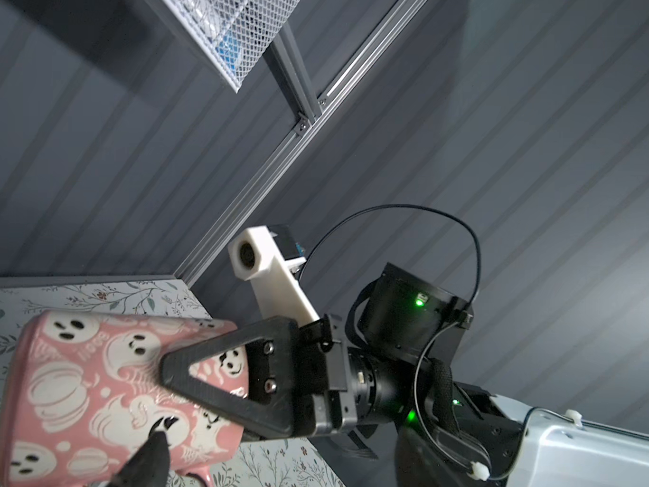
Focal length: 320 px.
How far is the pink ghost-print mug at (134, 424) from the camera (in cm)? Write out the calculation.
Actual span ≈ 11.7 cm
Edges: (1, 402), (239, 442)
Span in pixels = √((239 − 1)² + (442 − 402)²) = 241 px
Depth = focal length × actual span ÷ span in pixels = 320 × 11.7 ÷ 241 = 15.5 cm
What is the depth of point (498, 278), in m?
0.58
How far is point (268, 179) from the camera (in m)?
0.70
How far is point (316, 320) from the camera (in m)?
0.21
